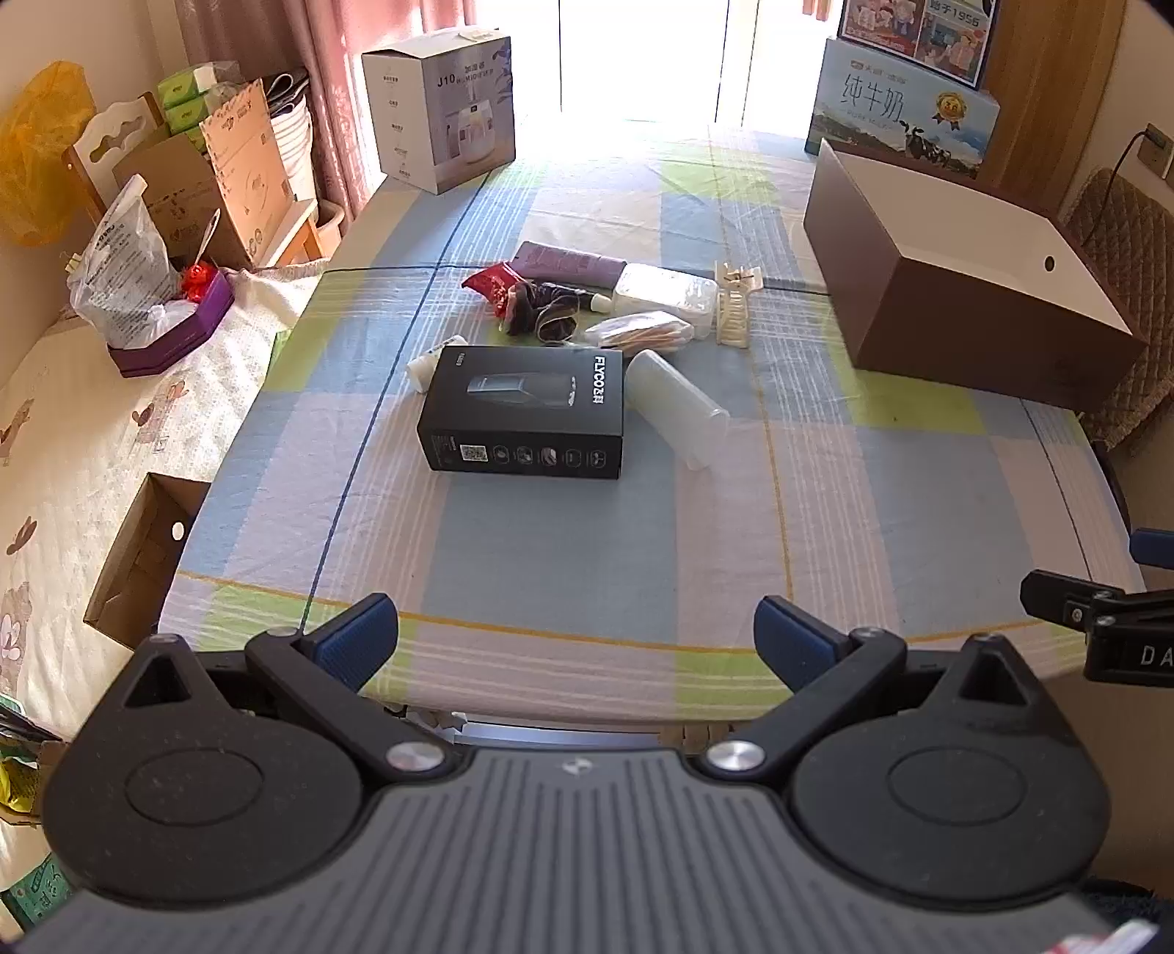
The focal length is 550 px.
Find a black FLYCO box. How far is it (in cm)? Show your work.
Position in the image: (524, 412)
Endpoints: (424, 405), (623, 415)
Span in the image = sqrt((623 - 424)**2 + (415 - 405)**2) = 199 px
Real span ~ 12.6 cm
Distance from the camera = focal length * real span / span in the image = 550 * 12.6 / 199 = 34.8 cm
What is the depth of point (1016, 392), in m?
0.408
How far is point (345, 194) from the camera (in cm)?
154.7
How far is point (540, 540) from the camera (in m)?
0.333
